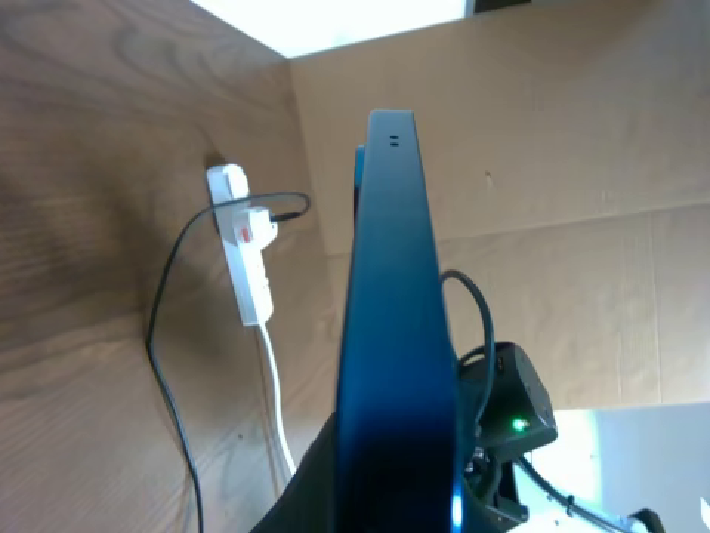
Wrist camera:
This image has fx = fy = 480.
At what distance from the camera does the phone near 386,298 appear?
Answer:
Roughly 75 mm.
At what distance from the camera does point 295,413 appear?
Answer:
Roughly 763 mm.
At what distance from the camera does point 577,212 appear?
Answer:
Roughly 904 mm.
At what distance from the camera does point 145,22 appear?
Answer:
Roughly 514 mm.
